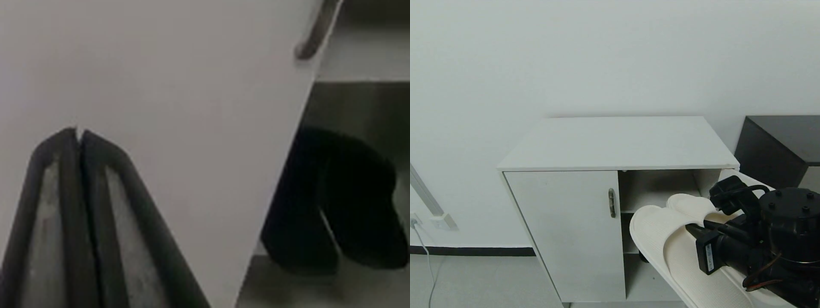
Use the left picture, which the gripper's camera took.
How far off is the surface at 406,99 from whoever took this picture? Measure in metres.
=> 0.779 m.
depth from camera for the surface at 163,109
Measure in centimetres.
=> 44.2 cm.
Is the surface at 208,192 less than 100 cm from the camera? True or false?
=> True.
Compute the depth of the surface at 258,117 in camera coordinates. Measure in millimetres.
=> 471 mm.
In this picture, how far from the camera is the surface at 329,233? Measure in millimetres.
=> 694 mm.
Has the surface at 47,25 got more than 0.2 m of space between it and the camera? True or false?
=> True.
